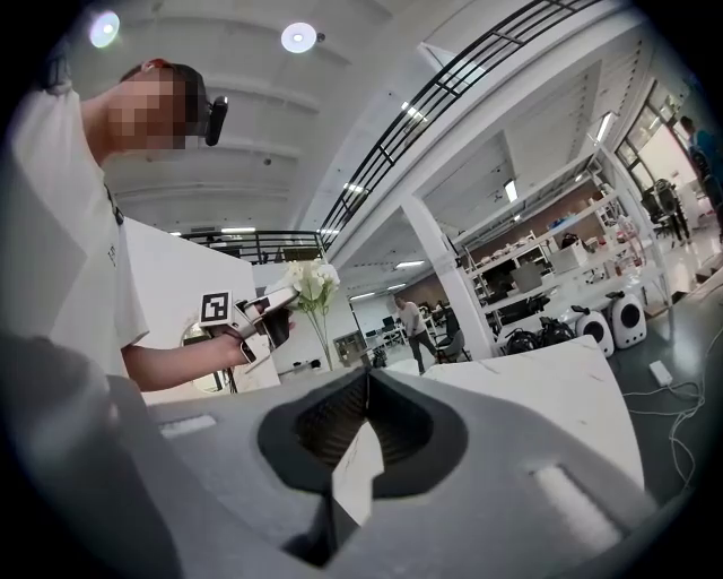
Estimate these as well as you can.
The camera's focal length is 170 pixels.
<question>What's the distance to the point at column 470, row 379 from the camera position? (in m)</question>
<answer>0.54</answer>
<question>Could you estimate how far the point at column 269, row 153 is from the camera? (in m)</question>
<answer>3.44</answer>
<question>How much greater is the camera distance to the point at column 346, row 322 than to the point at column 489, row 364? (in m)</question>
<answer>4.36</answer>
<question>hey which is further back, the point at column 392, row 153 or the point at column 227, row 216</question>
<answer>point at column 227, row 216</answer>
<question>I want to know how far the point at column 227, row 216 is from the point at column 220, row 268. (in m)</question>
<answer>5.26</answer>
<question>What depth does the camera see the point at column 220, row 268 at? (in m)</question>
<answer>1.32</answer>
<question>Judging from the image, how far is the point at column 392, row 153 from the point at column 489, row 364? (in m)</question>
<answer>2.91</answer>
